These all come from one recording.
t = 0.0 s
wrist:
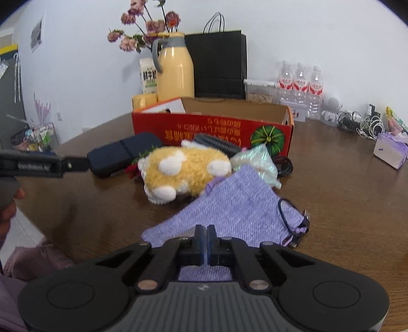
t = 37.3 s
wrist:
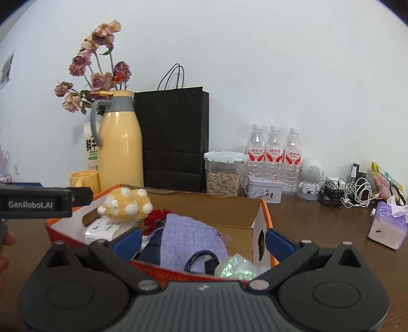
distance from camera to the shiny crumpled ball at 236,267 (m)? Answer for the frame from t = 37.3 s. 0.186
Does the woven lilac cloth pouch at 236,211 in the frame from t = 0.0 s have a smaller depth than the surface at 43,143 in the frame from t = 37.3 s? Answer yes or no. Yes.
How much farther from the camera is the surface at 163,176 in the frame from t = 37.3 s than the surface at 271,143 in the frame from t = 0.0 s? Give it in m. 0.307
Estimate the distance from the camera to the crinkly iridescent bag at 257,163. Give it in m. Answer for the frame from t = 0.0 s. 0.208
